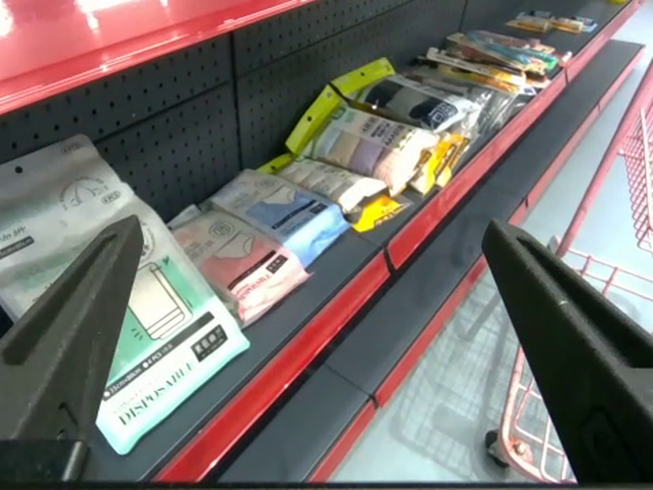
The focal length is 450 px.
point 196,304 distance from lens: 19.0 inches.
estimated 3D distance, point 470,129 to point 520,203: 25.9 inches.
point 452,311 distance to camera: 44.2 inches.
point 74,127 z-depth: 20.2 inches.
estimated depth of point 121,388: 16.5 inches.
